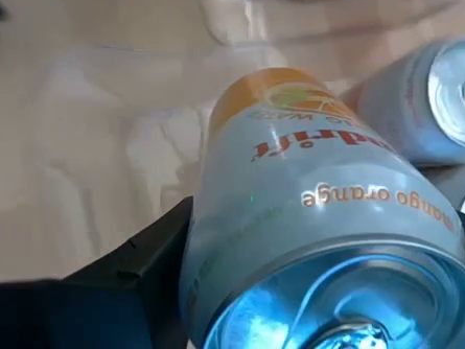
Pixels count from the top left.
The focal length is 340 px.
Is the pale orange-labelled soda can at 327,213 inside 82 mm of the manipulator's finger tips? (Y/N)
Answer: Y
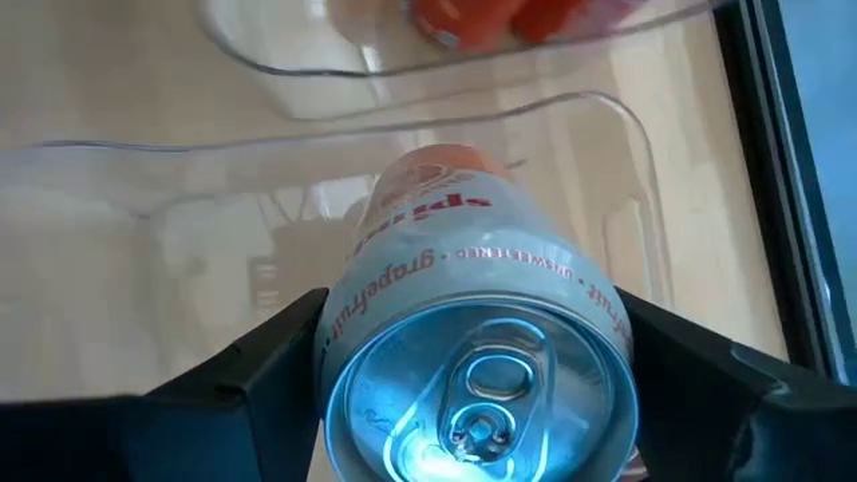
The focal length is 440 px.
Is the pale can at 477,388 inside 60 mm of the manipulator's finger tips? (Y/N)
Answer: Y
